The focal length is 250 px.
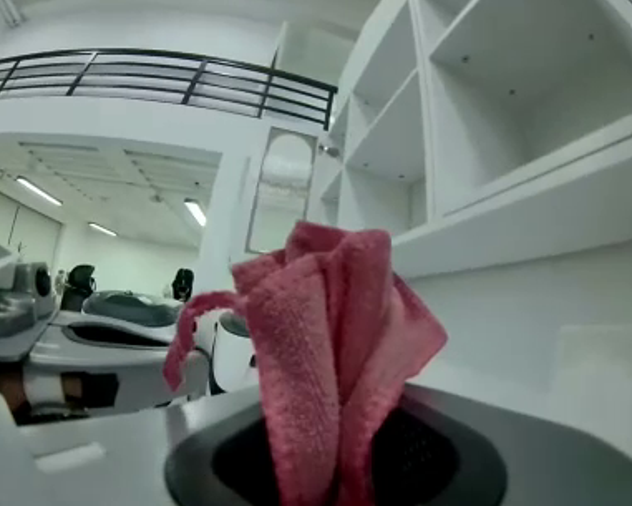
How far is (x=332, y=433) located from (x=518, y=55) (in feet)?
1.764

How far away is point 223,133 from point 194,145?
0.906 ft

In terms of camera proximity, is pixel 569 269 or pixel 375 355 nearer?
pixel 375 355

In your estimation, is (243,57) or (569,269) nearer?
(569,269)

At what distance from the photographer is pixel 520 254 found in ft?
1.061

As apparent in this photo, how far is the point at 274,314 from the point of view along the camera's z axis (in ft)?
0.243

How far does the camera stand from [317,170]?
1018mm

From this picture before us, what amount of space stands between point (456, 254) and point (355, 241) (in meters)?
0.355

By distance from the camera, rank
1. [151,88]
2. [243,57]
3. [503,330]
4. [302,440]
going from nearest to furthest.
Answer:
[302,440] → [503,330] → [151,88] → [243,57]

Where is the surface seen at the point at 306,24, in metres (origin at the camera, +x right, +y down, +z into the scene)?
(-0.222, -3.312, 2.899)

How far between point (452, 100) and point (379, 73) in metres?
0.495

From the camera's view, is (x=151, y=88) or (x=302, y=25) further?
(x=302, y=25)

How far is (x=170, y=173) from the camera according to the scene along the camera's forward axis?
3093mm

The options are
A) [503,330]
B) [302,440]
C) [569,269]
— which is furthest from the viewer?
[503,330]

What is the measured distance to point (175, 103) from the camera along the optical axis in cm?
211.7

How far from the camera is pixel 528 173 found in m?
0.159

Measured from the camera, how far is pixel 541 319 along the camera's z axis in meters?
0.315

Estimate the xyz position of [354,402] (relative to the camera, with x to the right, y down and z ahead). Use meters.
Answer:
(0.012, 0.050, 0.076)

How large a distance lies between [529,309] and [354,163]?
580 mm

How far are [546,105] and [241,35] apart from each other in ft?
12.673

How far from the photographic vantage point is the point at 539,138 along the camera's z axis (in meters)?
0.333

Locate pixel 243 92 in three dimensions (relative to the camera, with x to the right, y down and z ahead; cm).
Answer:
(-82.9, -175.6, 245.6)

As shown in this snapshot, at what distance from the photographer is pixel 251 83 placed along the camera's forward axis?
99.02 inches
